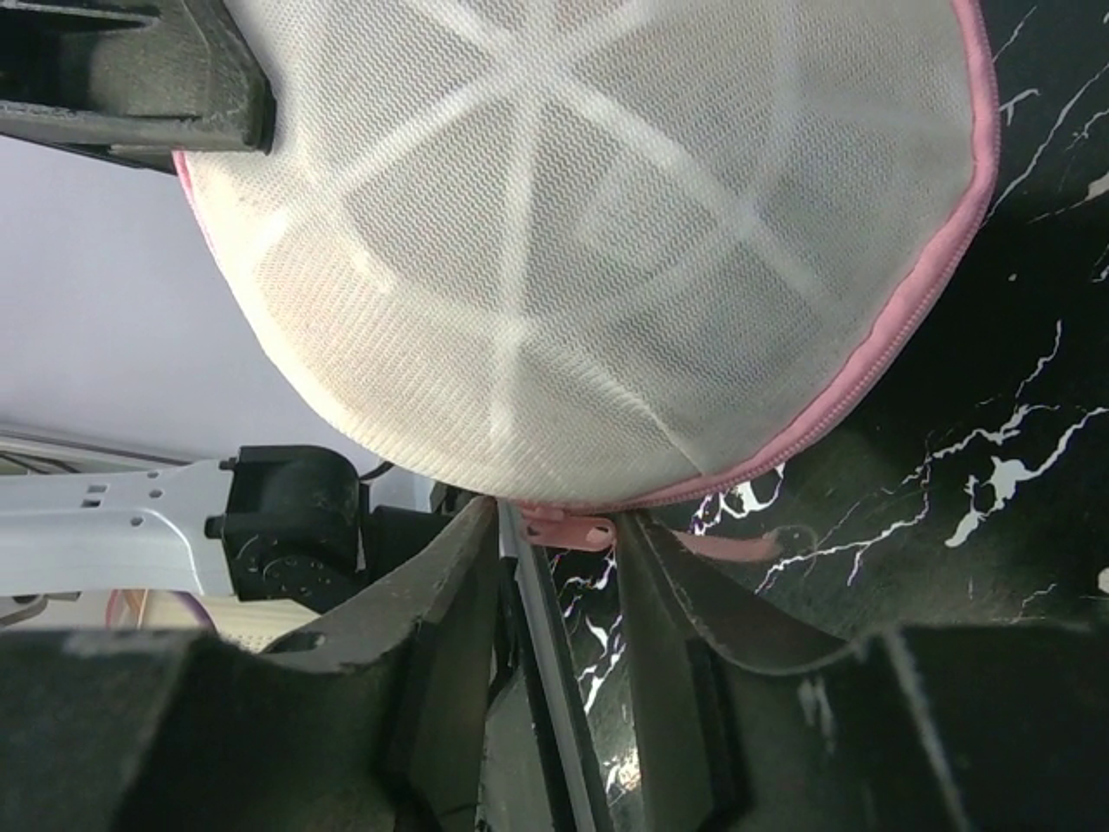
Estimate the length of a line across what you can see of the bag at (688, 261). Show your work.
Actual span ≈ 14.8 cm
Endpoints: (217, 261), (957, 261)
Apparent span = 957 - 217 = 740 px
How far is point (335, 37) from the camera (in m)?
0.119
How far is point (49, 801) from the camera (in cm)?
2.9
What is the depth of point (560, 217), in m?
0.114
